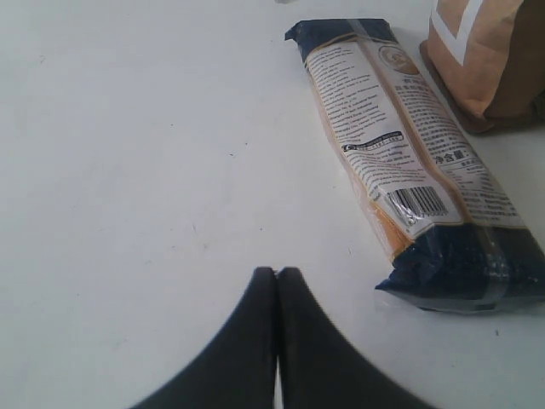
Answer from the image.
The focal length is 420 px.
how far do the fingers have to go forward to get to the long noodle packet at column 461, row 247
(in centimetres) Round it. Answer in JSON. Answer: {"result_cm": 8}
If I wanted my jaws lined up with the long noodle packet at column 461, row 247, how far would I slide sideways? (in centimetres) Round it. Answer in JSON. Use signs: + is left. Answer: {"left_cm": -9}
